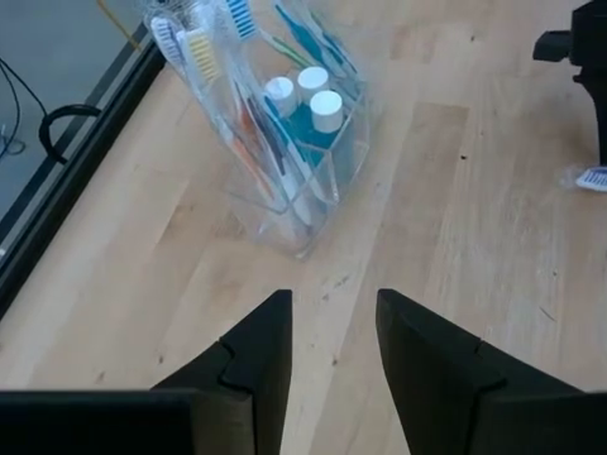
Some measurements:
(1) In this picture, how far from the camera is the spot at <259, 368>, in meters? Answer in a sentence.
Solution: From where the picture was taken, the spot at <259, 368> is about 0.064 meters away.
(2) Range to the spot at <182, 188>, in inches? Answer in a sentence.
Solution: From the viewpoint of this photo, the spot at <182, 188> is 15.4 inches away.
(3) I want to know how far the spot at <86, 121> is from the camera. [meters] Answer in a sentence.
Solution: The z-distance from the camera to the spot at <86, 121> is 1.679 meters.
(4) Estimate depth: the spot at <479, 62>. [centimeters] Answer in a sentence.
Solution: The spot at <479, 62> is at a depth of 40.2 centimeters.
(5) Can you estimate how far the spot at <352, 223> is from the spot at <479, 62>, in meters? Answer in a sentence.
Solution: Measured in 3D, the distance from the spot at <479, 62> to the spot at <352, 223> is 0.212 meters.
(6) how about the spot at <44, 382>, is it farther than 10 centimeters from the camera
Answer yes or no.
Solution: yes
